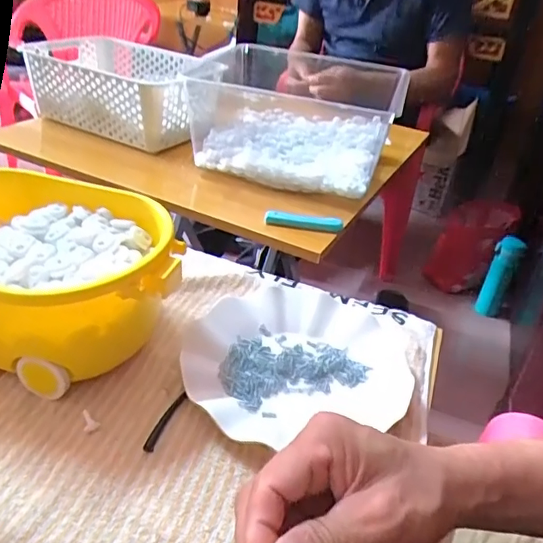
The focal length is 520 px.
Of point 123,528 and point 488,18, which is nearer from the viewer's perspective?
point 123,528

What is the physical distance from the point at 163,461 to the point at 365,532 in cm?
16.5

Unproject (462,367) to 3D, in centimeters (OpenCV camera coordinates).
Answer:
(50.6, 25.5, 136.8)

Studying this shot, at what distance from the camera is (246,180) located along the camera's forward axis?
2.450ft

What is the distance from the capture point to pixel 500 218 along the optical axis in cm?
149.8

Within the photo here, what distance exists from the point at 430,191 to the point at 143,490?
1.742m

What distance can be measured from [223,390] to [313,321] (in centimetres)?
12.1

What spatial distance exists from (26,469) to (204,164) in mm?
514

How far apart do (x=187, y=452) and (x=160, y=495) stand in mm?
36

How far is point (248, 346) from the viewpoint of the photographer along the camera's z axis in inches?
17.62

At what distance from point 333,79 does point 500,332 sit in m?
0.820

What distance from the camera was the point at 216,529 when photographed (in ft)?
1.045

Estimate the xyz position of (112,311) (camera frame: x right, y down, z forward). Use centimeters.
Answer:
(-11.1, 2.8, 36.0)

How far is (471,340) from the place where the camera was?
139.2 cm

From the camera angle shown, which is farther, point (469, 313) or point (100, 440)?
point (469, 313)

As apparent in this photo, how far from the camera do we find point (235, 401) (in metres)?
0.389

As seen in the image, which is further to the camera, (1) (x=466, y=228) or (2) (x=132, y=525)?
(1) (x=466, y=228)

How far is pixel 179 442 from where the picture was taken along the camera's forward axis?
368 millimetres

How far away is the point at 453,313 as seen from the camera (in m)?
1.436

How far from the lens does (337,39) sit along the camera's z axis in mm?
1350

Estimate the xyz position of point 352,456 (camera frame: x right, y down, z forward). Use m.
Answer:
(0.040, 0.092, 0.258)

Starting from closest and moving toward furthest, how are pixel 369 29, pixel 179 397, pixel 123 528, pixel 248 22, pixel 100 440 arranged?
pixel 123 528, pixel 100 440, pixel 179 397, pixel 369 29, pixel 248 22

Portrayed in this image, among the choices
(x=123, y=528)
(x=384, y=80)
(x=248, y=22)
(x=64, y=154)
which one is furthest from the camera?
(x=248, y=22)
